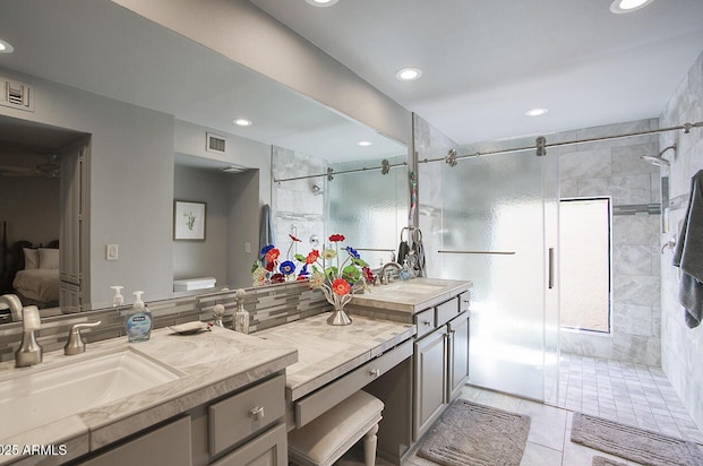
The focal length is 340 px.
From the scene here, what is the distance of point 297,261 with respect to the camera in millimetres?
1985

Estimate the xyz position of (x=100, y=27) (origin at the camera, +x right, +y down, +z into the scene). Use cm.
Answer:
(-88, -72, 118)

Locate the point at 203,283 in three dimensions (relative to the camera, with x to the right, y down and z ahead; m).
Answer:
(-0.66, 0.22, 1.52)

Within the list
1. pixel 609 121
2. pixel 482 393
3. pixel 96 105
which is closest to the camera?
pixel 96 105

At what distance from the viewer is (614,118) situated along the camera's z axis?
343 cm

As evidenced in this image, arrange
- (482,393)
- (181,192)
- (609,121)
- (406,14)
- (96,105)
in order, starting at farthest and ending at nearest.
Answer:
1. (609,121)
2. (482,393)
3. (406,14)
4. (181,192)
5. (96,105)

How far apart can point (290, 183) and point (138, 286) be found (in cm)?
93

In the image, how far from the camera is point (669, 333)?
10.5 ft

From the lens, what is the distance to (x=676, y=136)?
2895mm

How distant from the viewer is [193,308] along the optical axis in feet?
4.82

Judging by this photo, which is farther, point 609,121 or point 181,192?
point 609,121

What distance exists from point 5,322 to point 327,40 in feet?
6.23

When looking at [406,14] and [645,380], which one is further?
[645,380]

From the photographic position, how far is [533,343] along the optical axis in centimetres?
285

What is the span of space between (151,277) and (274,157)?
0.84 m

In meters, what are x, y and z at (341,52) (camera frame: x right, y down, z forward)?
(-0.06, -1.11, 2.09)

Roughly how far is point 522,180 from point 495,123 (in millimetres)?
898

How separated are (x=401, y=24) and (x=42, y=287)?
1.95 metres

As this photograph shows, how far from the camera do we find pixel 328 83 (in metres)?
2.12

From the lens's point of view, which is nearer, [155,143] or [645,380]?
[155,143]

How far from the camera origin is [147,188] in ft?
4.36

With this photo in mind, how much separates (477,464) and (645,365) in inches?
110

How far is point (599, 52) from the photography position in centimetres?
211
